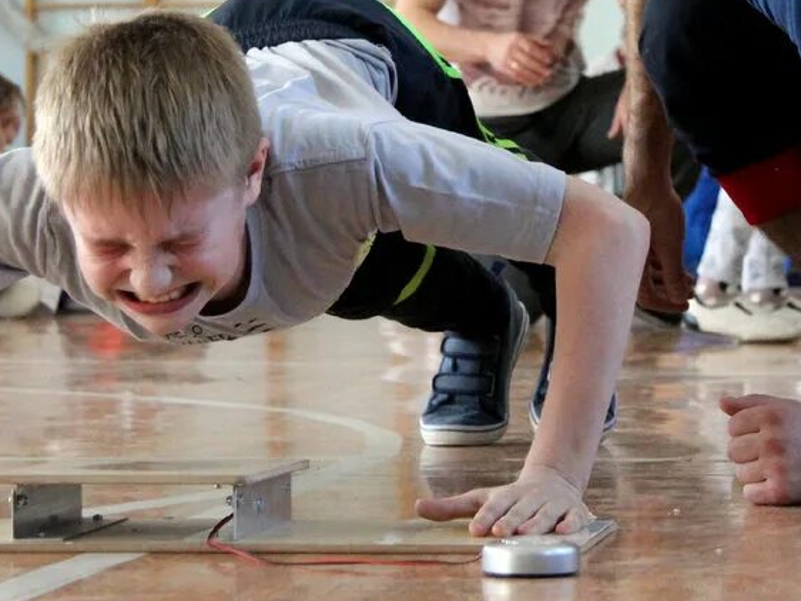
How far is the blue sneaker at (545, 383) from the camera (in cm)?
286.9
